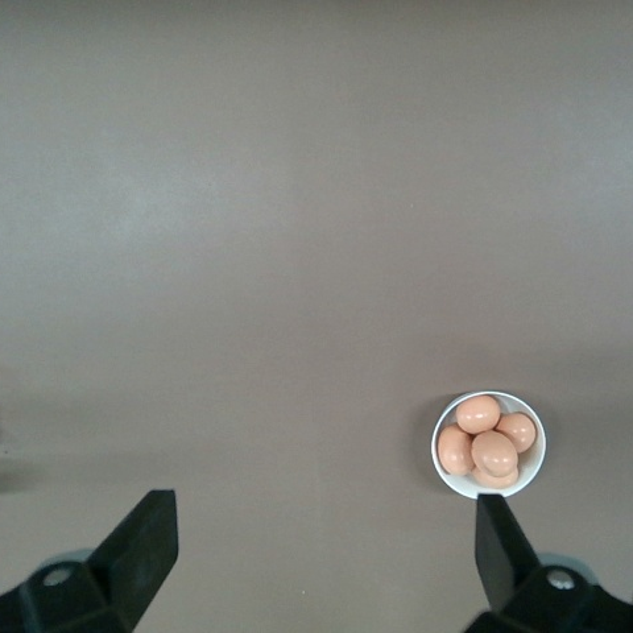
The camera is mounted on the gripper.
<question>left or right of the jaws: the bowl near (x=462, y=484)</question>
<answer>Right</answer>
<question>Compute the distance from the fingertips to the brown egg near (x=454, y=442).</question>
<answer>15 in</answer>
<question>How far forward, along the gripper's axis, is the bowl from the tips of the jaws?</question>
<answer>14 in</answer>
